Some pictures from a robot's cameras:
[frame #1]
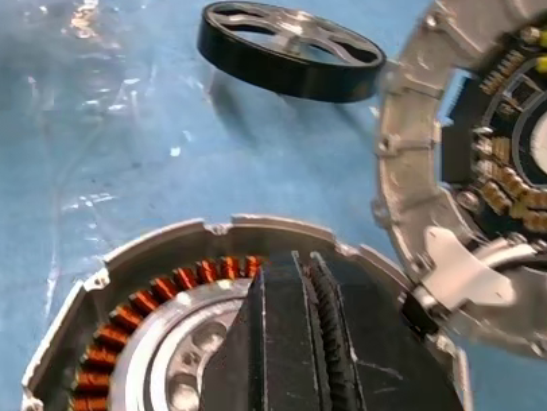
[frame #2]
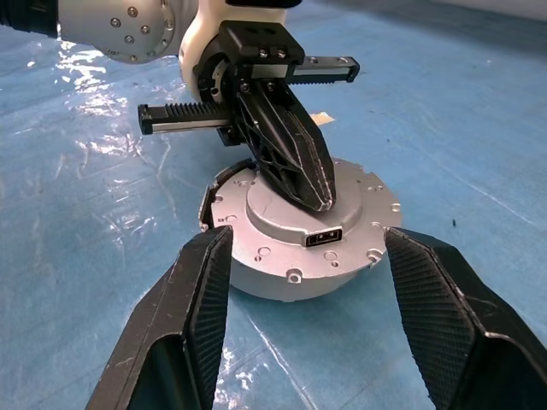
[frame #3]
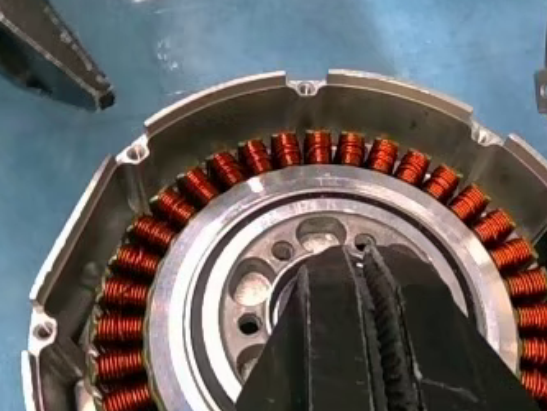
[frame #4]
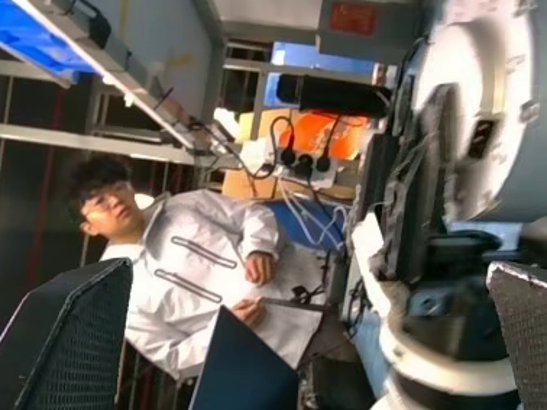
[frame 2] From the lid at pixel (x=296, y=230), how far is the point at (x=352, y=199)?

3 centimetres

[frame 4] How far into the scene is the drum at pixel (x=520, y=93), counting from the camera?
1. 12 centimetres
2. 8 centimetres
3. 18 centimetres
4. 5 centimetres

3

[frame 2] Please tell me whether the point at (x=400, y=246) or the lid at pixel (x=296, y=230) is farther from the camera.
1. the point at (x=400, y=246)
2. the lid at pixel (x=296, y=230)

2

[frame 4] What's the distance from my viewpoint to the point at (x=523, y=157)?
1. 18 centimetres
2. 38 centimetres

1

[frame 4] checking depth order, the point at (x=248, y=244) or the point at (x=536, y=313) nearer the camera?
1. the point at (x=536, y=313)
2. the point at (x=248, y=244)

1

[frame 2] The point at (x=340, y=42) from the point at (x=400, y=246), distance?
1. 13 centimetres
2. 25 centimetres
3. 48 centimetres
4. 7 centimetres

3

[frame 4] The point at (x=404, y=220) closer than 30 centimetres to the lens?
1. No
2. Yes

2

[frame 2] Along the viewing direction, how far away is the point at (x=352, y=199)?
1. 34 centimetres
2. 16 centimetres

2

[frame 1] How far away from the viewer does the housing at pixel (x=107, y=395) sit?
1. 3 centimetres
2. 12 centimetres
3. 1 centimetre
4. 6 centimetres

2

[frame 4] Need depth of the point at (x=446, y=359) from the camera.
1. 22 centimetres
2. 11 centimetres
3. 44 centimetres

1

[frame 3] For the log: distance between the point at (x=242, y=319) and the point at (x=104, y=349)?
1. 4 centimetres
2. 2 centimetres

2

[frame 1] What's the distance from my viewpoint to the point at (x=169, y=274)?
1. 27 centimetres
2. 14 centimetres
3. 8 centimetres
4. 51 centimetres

2

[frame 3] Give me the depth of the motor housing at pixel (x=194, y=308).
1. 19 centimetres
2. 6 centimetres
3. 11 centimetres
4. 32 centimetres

3

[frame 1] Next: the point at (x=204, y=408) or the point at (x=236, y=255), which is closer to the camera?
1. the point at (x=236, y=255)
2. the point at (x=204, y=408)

2

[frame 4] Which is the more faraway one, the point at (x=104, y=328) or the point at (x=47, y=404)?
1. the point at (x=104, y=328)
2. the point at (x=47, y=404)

1

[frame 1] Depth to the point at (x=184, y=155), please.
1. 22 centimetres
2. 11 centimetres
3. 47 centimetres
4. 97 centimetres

1

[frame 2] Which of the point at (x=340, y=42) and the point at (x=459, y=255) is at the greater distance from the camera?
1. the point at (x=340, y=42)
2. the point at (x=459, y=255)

1

